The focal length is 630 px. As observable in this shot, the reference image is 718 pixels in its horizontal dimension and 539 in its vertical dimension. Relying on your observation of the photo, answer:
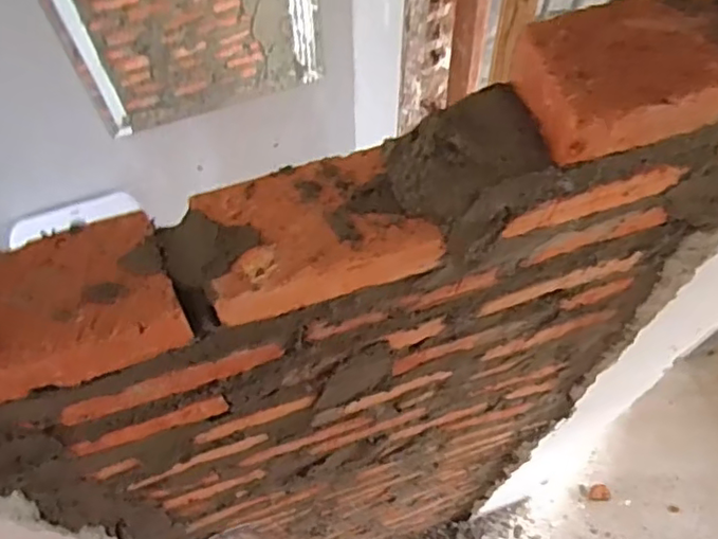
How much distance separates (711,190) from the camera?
1.863 ft

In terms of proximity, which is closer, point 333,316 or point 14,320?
point 14,320

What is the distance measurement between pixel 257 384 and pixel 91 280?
18.2 cm

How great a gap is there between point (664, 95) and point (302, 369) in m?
0.360

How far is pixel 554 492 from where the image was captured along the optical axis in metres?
2.045

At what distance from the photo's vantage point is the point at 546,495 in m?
2.043

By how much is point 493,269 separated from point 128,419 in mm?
341

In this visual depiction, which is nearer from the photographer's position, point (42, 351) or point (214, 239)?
point (42, 351)

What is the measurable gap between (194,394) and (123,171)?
5.165 ft

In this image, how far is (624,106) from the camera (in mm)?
439

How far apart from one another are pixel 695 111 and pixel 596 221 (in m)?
0.123

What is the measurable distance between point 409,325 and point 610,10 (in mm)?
291

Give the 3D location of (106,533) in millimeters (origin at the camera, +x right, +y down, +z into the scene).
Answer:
(-315, 328, 750)

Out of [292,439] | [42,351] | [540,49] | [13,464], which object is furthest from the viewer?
[292,439]

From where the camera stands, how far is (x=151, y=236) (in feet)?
1.559

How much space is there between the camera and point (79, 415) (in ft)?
1.638

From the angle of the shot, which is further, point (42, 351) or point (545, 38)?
point (545, 38)

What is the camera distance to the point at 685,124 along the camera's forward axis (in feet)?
1.555

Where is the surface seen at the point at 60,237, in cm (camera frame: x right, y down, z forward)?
(-21.5, -2.0, 46.7)

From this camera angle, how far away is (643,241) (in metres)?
0.633

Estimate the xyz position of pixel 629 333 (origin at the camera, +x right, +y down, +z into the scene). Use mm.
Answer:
(359, 88, 834)

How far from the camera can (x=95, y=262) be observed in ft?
1.501

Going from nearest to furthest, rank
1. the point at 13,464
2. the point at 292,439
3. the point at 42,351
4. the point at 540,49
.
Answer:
1. the point at 42,351
2. the point at 540,49
3. the point at 13,464
4. the point at 292,439
